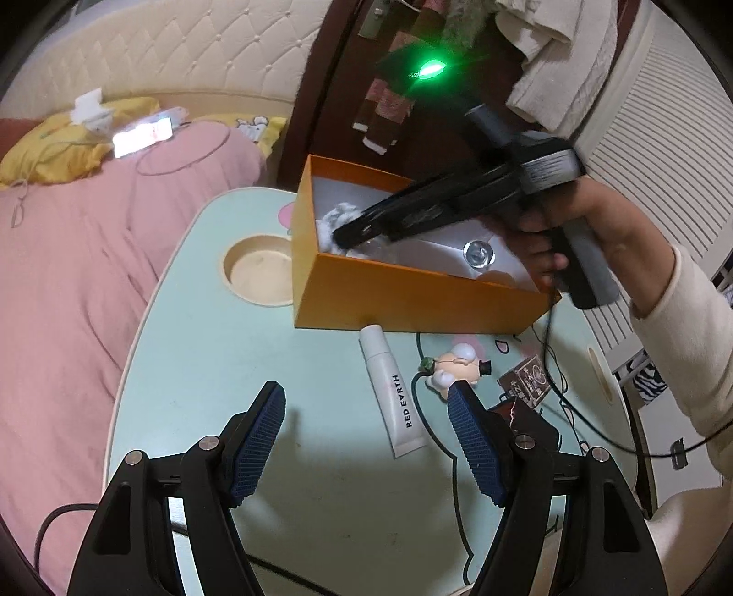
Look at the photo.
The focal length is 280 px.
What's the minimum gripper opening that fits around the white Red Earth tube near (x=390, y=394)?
2 cm.
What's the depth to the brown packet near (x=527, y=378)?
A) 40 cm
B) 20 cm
B
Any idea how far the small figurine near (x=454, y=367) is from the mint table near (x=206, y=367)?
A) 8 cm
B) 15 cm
B
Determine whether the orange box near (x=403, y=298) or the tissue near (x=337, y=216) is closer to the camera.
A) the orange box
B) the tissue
A
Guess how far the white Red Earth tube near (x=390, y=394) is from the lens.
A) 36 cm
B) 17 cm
B
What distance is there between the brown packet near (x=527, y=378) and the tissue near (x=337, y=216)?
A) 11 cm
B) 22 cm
B
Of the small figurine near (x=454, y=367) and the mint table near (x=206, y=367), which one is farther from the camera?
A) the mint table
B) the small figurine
B
